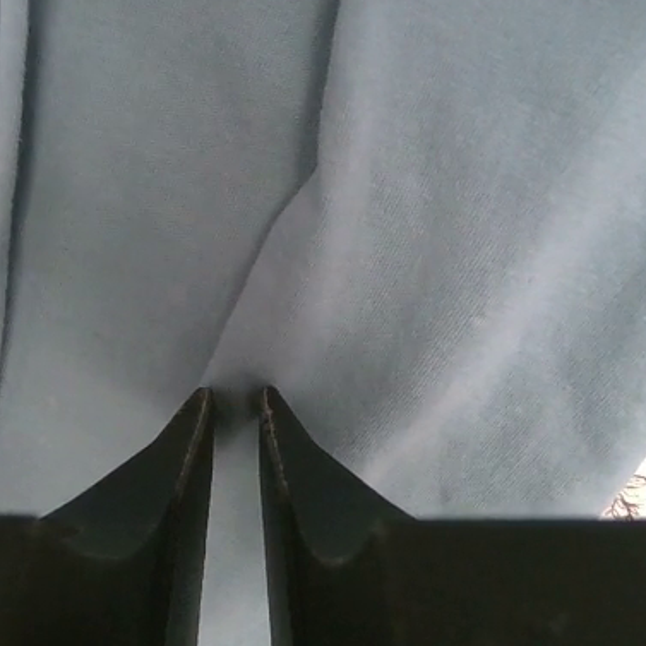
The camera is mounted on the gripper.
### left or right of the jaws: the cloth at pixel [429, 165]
The answer is right.

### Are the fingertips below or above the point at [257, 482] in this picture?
The fingertips appear above the point at [257, 482] in the picture.

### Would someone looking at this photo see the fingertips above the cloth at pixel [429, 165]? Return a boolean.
False.

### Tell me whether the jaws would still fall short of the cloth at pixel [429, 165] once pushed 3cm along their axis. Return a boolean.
false

